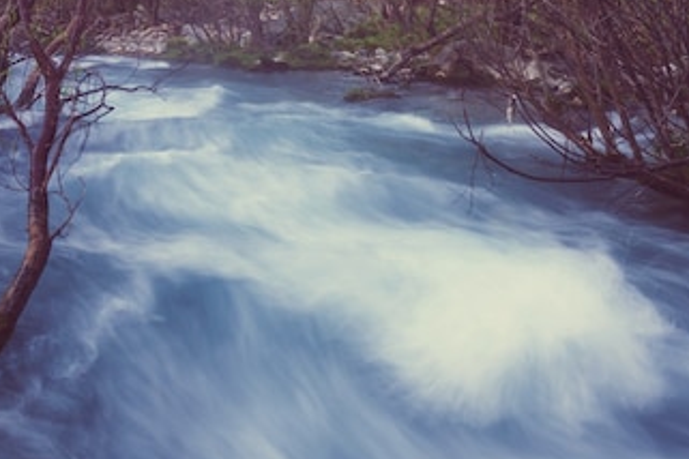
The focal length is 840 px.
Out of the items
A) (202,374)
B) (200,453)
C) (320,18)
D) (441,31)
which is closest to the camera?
(200,453)

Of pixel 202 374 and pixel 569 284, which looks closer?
pixel 202 374

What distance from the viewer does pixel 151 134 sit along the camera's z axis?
11981 millimetres

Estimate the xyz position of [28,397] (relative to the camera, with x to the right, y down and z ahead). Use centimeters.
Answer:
(-184, 98, 500)

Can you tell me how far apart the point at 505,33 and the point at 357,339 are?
717 centimetres

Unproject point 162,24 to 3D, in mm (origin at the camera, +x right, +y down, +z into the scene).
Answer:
(-5270, -5950, 24614)

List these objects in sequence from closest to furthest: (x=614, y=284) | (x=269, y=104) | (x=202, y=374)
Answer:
1. (x=202, y=374)
2. (x=614, y=284)
3. (x=269, y=104)

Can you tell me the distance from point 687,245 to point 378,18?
642 inches

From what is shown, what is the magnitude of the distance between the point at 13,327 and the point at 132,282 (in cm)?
191

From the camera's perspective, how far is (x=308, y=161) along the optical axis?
35.9 ft

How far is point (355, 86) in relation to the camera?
16635mm

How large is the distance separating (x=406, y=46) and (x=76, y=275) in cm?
1306

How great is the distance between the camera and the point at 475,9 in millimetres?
10979

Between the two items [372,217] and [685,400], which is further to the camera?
[372,217]

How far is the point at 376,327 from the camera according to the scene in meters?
6.37

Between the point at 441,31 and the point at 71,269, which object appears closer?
the point at 71,269

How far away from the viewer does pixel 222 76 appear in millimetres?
18649

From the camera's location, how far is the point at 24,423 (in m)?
4.73

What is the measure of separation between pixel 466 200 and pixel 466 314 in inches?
122

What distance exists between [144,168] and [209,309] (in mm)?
3974

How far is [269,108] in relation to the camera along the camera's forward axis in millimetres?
14756

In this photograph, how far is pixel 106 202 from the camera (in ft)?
29.5

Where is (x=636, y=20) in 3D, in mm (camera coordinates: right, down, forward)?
(2476, -1775, 7022)
